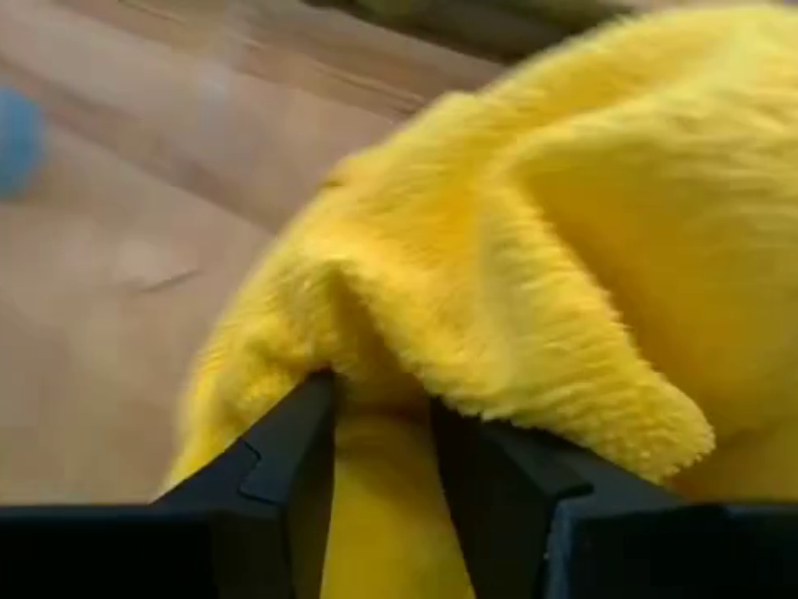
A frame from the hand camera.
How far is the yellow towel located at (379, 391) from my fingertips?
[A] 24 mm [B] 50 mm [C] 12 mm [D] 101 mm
[C] 12 mm
